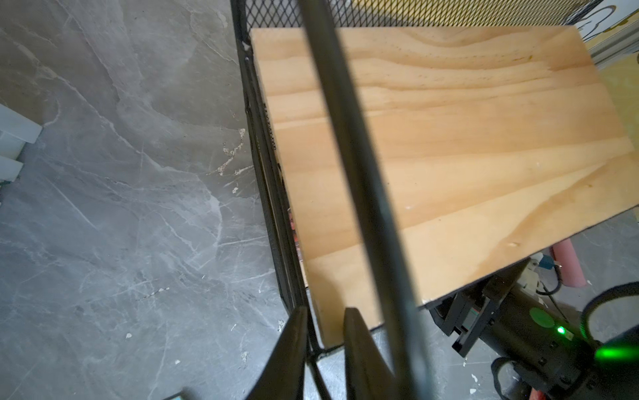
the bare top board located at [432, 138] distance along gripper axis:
6.5 centimeters
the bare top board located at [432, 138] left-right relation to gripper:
right
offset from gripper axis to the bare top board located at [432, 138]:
right by 6.4 centimeters / up by 5.7 centimeters
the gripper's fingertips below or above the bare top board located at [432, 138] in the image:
below
